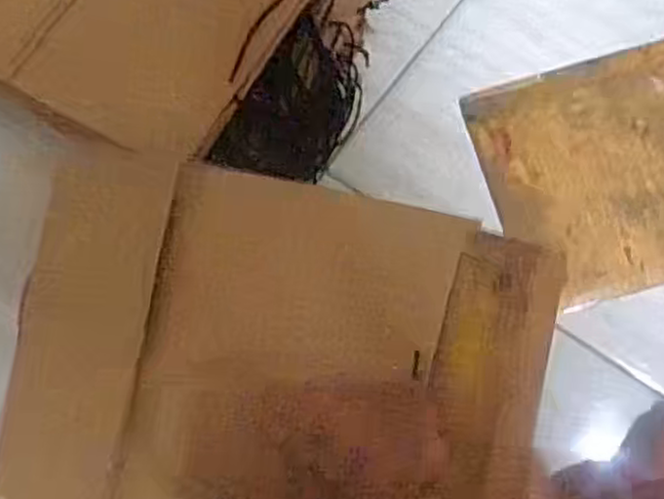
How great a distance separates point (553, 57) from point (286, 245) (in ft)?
1.36

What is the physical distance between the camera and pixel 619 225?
2.061 feet

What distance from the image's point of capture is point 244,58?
52.4 centimetres

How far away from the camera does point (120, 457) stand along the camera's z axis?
0.46 m

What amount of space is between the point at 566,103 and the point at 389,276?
37.9cm

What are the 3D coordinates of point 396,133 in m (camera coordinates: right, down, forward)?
(0.065, -0.117, 0.702)

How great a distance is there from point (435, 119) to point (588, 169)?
0.525 ft

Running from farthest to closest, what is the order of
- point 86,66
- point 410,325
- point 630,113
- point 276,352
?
1. point 630,113
2. point 86,66
3. point 276,352
4. point 410,325

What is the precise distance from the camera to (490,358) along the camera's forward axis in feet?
1.20

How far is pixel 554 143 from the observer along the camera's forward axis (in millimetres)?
662

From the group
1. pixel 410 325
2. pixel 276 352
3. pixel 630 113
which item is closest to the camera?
pixel 410 325

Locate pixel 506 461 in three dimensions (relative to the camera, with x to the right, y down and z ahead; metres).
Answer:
(0.089, 0.107, 0.354)

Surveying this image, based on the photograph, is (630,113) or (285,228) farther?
(630,113)

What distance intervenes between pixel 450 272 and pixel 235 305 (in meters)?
0.14

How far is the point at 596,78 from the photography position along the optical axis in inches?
26.55

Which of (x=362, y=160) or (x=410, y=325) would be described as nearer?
(x=410, y=325)

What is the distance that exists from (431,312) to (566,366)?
0.987 ft

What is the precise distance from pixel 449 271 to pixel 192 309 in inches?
6.45

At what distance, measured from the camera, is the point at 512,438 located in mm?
355

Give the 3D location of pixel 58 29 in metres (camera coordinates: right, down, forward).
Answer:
(-0.216, -0.177, 0.598)

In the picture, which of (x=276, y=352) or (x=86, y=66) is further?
(x=86, y=66)

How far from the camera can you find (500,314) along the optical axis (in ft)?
1.20

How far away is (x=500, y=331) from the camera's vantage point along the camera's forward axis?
14.32 inches
